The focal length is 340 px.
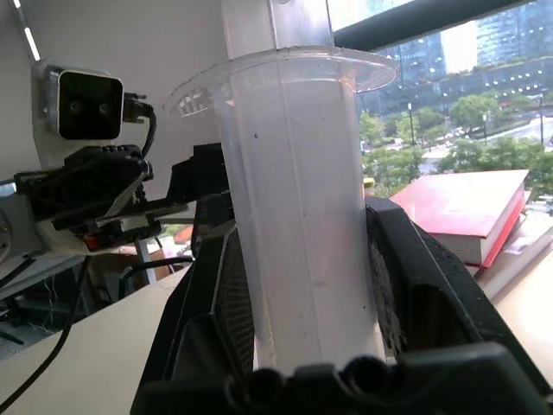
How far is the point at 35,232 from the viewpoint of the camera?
0.228 meters

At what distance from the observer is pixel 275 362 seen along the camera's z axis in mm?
91

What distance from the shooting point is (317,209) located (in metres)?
0.080

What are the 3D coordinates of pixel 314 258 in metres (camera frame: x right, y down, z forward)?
(0.010, 0.012, 0.082)

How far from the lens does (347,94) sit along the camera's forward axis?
82mm

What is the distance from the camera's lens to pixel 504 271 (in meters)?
0.449

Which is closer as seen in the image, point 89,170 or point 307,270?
point 307,270

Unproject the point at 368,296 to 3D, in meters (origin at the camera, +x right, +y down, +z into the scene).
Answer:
(0.025, 0.023, 0.087)

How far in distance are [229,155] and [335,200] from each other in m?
0.028

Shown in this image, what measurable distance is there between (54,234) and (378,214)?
0.225 metres

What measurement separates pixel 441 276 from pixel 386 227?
0.018m

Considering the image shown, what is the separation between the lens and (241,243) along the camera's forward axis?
88 mm

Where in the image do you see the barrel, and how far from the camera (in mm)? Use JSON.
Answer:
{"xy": [302, 234], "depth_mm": 81}

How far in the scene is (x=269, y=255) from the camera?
8.3 centimetres

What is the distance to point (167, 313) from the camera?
0.215 ft

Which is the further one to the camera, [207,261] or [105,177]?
[105,177]

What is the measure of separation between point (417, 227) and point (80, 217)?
0.594 ft

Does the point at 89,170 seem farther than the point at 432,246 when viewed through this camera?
Yes
